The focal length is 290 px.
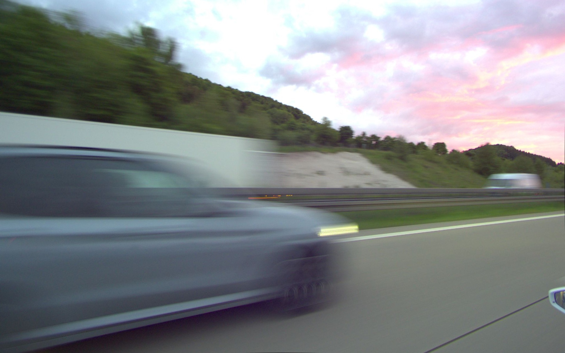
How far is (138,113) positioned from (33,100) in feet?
36.3

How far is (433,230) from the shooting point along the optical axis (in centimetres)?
876

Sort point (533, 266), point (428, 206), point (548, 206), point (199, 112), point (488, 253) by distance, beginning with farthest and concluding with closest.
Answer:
point (199, 112) → point (548, 206) → point (428, 206) → point (488, 253) → point (533, 266)

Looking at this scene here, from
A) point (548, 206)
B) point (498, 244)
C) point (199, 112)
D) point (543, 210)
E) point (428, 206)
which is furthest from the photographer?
point (199, 112)

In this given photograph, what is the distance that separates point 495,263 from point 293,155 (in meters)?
18.8

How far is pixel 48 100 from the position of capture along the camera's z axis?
3413 centimetres

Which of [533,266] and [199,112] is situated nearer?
[533,266]

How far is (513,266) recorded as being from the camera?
526 centimetres

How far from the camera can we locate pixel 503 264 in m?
5.35

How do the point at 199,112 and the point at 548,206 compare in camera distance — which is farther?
the point at 199,112

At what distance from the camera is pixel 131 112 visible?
36635 millimetres

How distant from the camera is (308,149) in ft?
196

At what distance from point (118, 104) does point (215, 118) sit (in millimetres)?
17832

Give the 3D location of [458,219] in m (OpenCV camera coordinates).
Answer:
(6.85, 1.53, 11.39)

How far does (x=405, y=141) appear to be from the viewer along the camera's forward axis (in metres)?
69.3

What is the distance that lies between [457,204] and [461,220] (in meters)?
1.28

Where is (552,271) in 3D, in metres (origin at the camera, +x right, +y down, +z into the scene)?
(4.57, 1.51, 4.94)

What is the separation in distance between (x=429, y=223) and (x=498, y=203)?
767 centimetres

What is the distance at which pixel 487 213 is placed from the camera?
1303cm

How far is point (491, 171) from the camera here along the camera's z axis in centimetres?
7638

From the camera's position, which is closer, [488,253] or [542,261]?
[542,261]

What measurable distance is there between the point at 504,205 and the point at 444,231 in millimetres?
10091

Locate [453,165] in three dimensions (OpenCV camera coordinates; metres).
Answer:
(45.20, -3.28, 77.71)
